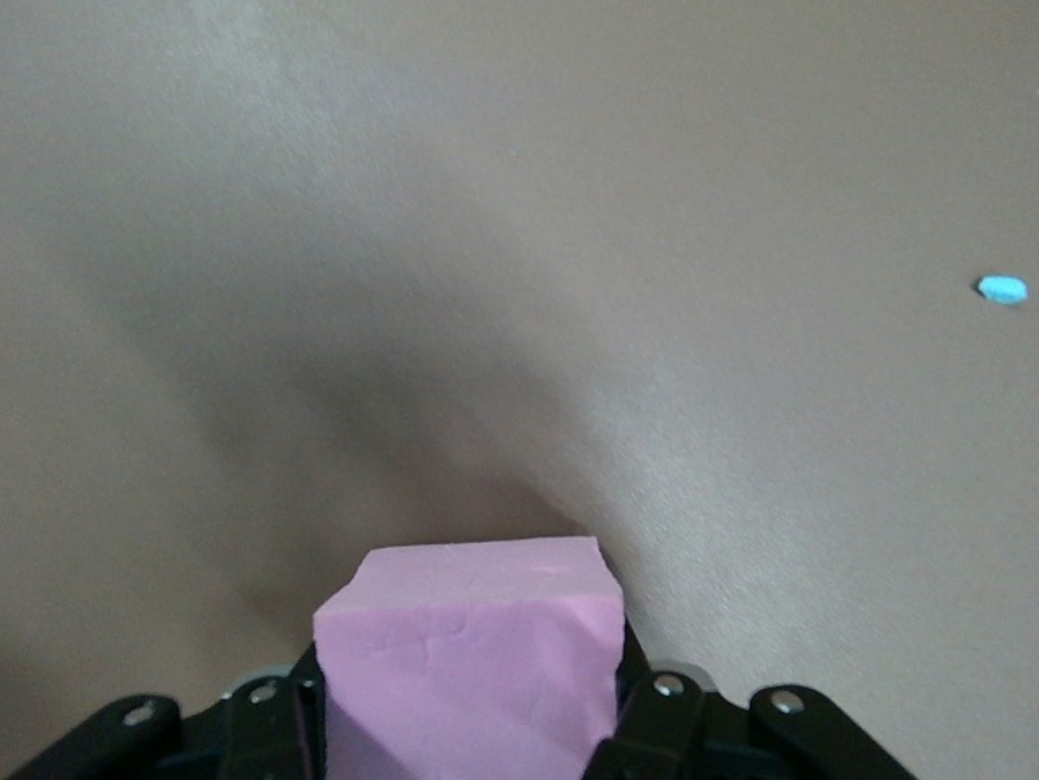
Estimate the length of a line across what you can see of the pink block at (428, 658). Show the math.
Actual span ≈ 5.8 cm
Endpoints: (319, 658), (619, 658)
Span in the image = 619 - 319 = 300 px
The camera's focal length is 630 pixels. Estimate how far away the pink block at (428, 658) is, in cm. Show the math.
Depth = focal length * actual span / span in the image = 630 * 5.8 / 300 = 12.2 cm
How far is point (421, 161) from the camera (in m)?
0.18
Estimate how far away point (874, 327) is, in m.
0.18
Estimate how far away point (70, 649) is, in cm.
17.7
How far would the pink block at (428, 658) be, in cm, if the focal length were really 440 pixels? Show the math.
Depth = focal length * actual span / span in the image = 440 * 5.8 / 300 = 8.5 cm
